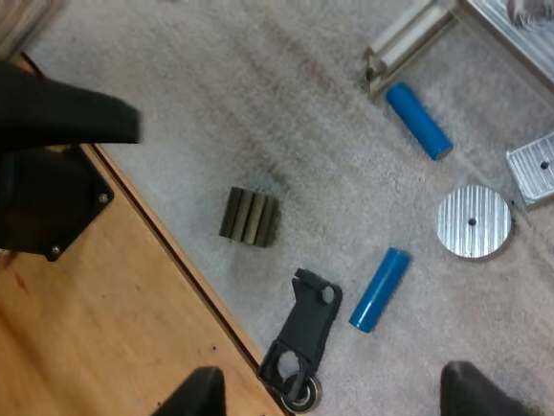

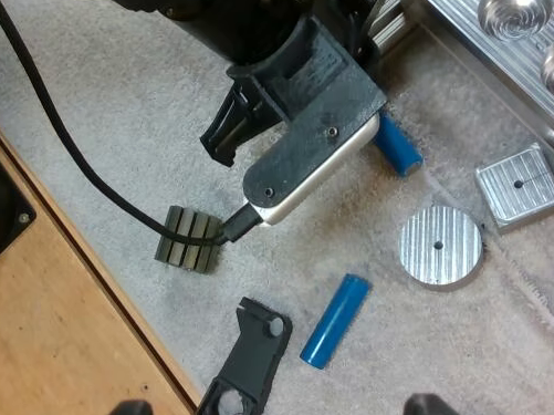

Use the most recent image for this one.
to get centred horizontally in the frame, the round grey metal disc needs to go left.
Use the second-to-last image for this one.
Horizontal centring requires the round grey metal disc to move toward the left.
